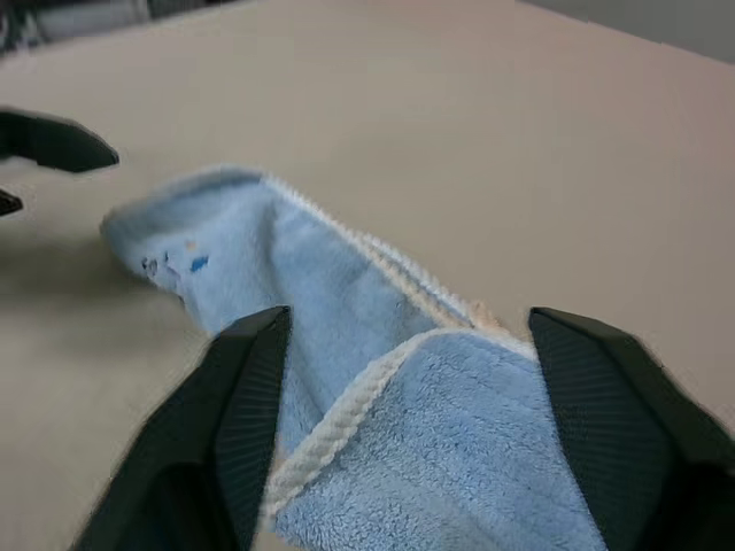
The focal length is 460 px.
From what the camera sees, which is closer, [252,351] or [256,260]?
[252,351]

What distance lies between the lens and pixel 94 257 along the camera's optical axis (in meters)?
0.271

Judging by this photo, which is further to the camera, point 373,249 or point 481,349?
point 373,249

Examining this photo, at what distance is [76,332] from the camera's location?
232 millimetres

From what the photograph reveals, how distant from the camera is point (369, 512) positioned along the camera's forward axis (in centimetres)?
15.4

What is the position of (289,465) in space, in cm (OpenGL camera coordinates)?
(-2.6, -7.0, -16.5)

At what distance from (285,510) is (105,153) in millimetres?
212

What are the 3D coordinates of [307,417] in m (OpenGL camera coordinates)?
(-0.022, -0.056, -0.180)

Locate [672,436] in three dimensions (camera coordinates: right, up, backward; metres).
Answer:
(0.042, -0.022, -0.061)

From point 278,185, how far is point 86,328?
0.138 metres

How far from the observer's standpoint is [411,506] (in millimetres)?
155

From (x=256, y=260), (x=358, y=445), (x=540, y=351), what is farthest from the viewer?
(x=256, y=260)

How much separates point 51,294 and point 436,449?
0.734ft

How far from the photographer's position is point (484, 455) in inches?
6.38

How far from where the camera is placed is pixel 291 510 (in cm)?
15.6

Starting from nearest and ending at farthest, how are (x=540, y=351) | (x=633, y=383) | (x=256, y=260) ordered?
1. (x=633, y=383)
2. (x=540, y=351)
3. (x=256, y=260)

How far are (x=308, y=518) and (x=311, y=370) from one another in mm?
60

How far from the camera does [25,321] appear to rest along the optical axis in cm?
23.7

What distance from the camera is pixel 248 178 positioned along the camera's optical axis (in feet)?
0.992

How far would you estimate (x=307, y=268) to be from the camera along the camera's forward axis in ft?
0.780

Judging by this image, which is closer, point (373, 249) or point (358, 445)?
point (358, 445)

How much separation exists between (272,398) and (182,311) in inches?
6.74

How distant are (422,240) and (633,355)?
192 mm
